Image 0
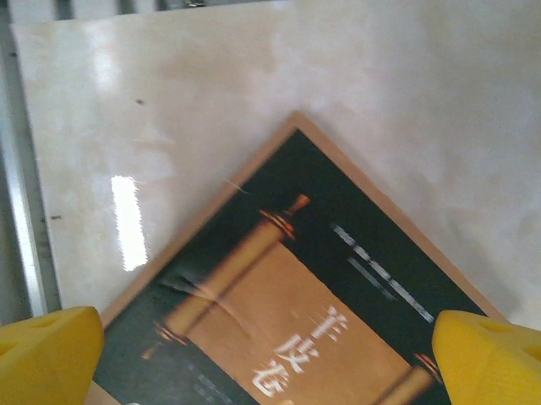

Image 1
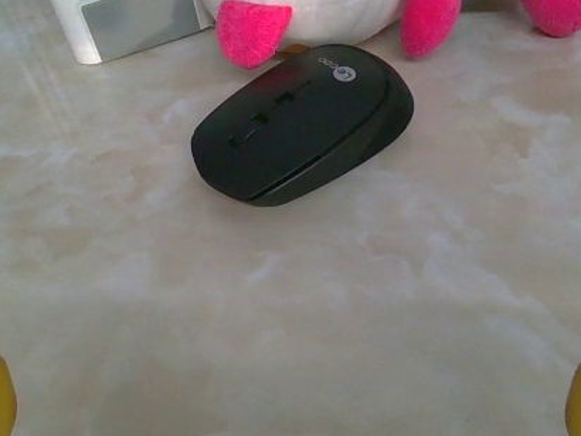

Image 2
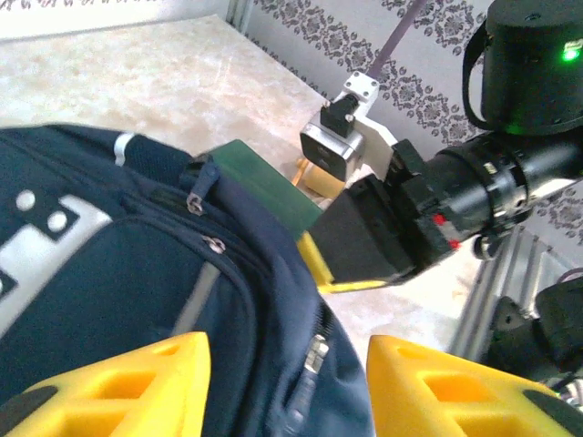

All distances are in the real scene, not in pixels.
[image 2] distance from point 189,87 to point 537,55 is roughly 20.0 inches
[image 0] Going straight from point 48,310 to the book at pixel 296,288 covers 4.7 inches.
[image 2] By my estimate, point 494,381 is 2.6 inches from the camera.
